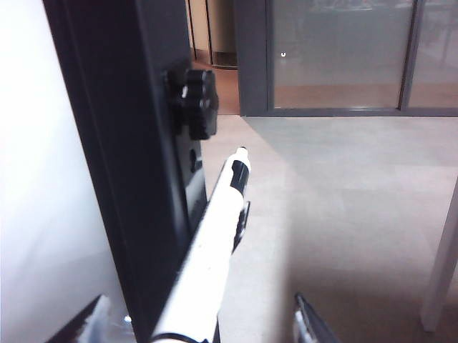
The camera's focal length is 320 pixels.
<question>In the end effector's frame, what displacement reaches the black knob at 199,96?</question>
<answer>left: 0.2 cm, up: 5.0 cm, forward: 3.1 cm</answer>
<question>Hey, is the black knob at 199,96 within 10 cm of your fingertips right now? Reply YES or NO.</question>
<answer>YES</answer>
